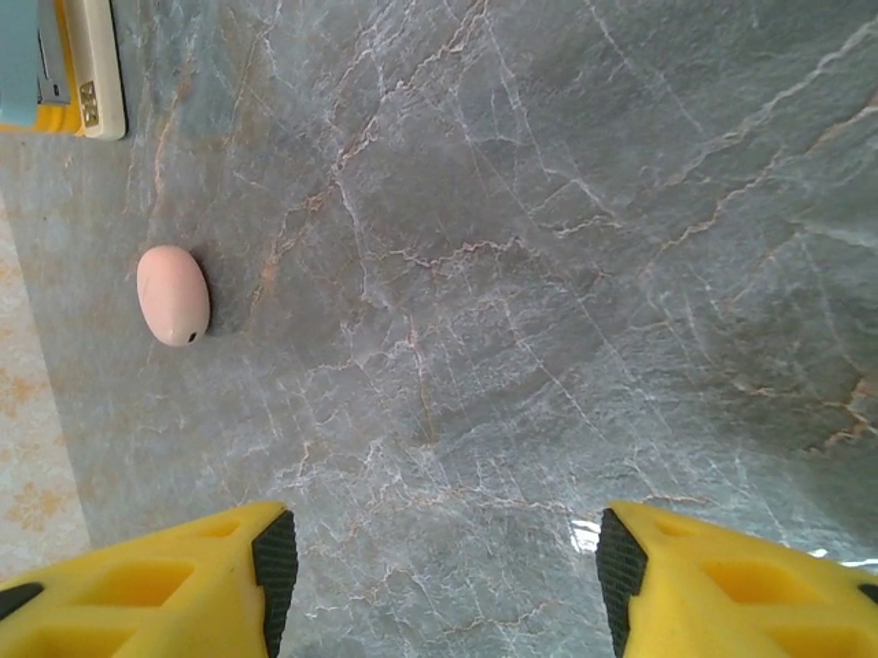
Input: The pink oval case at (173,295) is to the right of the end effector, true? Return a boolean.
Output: False
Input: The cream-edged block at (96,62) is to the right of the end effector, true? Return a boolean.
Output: False
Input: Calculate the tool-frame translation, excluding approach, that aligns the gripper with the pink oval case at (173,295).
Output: 0.124 metres to the left, 0.022 metres down.
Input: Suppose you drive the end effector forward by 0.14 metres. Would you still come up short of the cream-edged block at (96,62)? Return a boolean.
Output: True
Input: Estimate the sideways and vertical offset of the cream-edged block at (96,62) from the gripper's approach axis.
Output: 0.181 metres to the left, 0.074 metres up.
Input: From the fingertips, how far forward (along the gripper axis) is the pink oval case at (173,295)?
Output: 0.156 metres.
